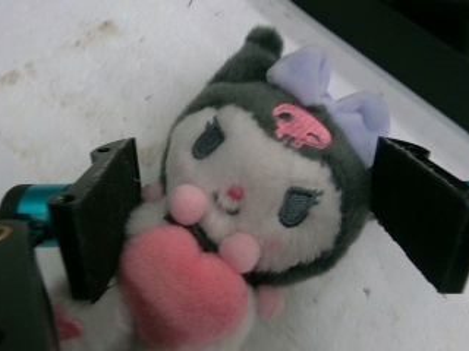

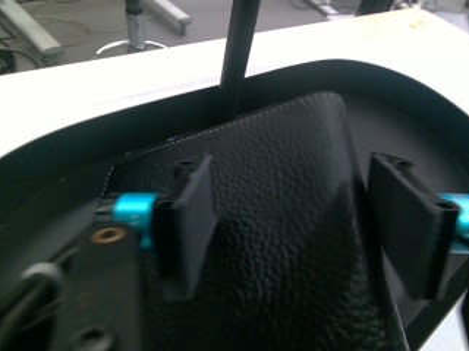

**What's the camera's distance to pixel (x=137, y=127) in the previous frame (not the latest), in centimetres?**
14

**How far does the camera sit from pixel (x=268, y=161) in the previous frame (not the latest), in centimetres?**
8

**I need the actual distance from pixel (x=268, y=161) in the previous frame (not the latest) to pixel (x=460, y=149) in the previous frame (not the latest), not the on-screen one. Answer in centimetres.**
14

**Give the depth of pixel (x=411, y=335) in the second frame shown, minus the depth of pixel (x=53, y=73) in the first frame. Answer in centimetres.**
-3

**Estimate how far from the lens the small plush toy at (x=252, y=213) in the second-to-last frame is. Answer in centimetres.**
8

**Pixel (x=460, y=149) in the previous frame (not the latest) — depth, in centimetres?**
16

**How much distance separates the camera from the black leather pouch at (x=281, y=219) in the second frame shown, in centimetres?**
10

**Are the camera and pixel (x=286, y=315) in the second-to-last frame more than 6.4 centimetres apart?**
Yes

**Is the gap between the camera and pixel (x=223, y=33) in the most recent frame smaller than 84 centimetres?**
No

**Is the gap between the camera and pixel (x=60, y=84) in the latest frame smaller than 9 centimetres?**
No

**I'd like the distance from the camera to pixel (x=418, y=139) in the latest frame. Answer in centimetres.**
23

